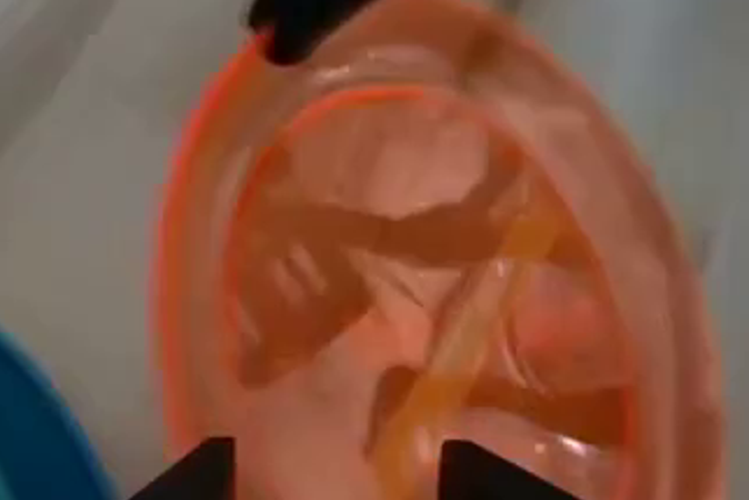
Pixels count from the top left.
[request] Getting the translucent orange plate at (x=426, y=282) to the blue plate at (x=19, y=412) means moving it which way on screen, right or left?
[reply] Left.
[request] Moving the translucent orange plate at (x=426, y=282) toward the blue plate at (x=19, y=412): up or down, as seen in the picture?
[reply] Down.
